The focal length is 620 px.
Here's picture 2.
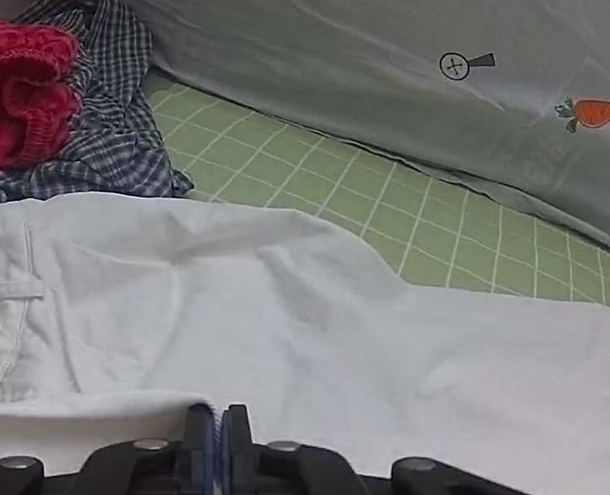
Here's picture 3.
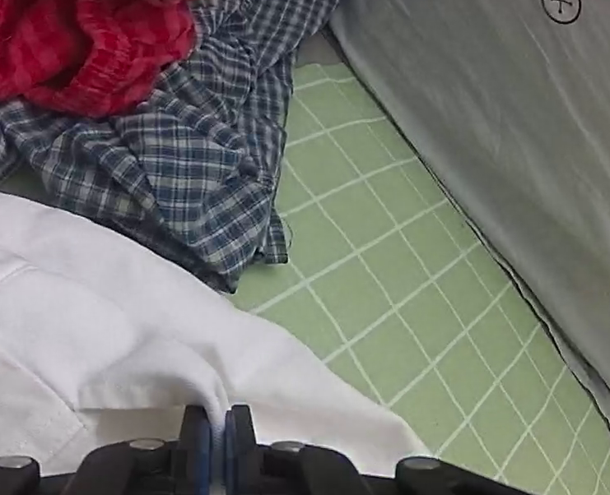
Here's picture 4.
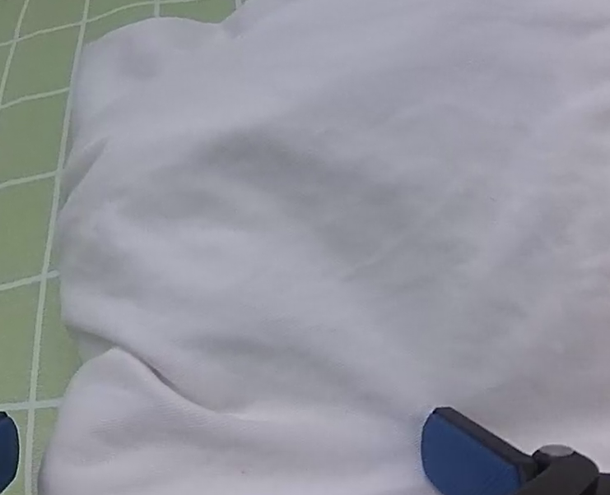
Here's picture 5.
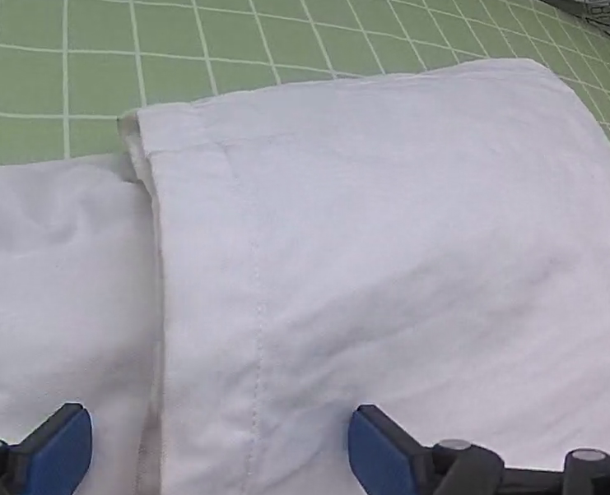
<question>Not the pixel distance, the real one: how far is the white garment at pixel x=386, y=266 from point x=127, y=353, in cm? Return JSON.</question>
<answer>{"answer_cm": 7.3}</answer>
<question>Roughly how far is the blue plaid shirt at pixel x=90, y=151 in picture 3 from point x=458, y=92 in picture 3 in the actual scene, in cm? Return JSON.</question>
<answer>{"answer_cm": 28.4}</answer>
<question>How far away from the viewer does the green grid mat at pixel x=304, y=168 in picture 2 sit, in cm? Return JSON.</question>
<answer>{"answer_cm": 54.9}</answer>
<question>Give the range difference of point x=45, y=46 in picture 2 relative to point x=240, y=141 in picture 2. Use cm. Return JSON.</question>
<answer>{"answer_cm": -14.2}</answer>
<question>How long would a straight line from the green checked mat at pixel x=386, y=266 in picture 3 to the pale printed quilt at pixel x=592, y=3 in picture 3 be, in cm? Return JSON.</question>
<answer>{"answer_cm": 21.6}</answer>
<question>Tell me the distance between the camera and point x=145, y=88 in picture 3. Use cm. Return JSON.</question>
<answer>{"answer_cm": 26.3}</answer>
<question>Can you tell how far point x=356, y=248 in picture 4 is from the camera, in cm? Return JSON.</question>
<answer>{"answer_cm": 14.6}</answer>
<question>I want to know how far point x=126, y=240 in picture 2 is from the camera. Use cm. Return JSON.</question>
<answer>{"answer_cm": 35.8}</answer>
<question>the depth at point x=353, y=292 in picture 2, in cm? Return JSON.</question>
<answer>{"answer_cm": 37.3}</answer>
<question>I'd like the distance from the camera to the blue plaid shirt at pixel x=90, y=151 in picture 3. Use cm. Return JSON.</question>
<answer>{"answer_cm": 23.7}</answer>
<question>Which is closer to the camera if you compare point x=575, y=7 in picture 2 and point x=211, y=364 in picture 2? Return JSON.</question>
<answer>{"answer": "point x=211, y=364 in picture 2"}</answer>
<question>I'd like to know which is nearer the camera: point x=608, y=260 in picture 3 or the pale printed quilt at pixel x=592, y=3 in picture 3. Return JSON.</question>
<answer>{"answer": "pale printed quilt at pixel x=592, y=3 in picture 3"}</answer>
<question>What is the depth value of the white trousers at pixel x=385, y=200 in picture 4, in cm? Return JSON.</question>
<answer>{"answer_cm": 14.5}</answer>
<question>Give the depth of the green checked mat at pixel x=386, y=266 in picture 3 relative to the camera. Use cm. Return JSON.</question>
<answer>{"answer_cm": 36.1}</answer>
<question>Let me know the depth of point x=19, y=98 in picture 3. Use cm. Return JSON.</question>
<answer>{"answer_cm": 24.4}</answer>
